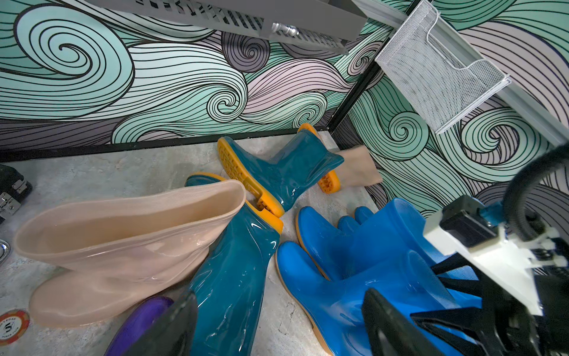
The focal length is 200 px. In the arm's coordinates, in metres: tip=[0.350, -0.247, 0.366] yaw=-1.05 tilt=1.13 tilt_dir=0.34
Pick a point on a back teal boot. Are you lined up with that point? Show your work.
Back teal boot: at (286, 173)
Where the gripper would land if it went straight down: (215, 324)
Error right in the picture ≈ 0.123 m
Error up in the picture ≈ 0.315 m
Picture right, in the arm's axes = (cos(yaw), sin(yaw)) = (cos(-1.05), sin(-1.05)) = (0.498, -0.867)
Picture up, in the arm's axes = (-sin(yaw), cos(yaw)) = (0.867, 0.498)
Move = error right · picture right + error up · picture up = 0.123 · (0.498, -0.867) + 0.315 · (0.867, 0.498) = (0.334, 0.050) m
Target = tip + move = (0.350, -0.247) + (0.334, 0.050) = (0.684, -0.197) m
Length of the move = √(0.334² + 0.050²) = 0.338 m
Lined up (within 0.02 m)? 0.338 ≥ 0.02, so no
